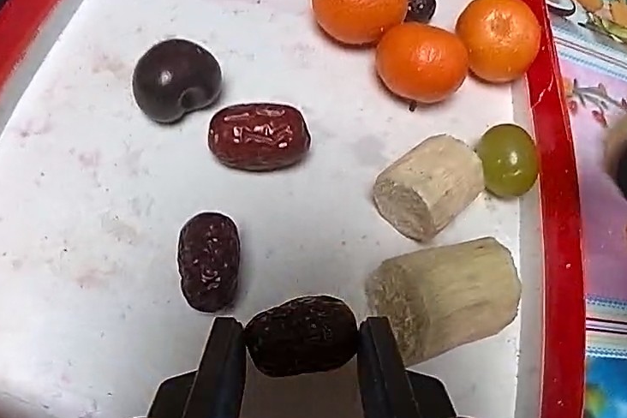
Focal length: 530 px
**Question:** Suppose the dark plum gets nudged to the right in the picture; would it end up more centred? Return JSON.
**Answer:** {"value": "yes"}

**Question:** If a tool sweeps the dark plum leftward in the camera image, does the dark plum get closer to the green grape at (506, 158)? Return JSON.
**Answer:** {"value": "no"}

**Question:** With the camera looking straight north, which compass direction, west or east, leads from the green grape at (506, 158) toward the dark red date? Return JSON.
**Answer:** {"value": "west"}

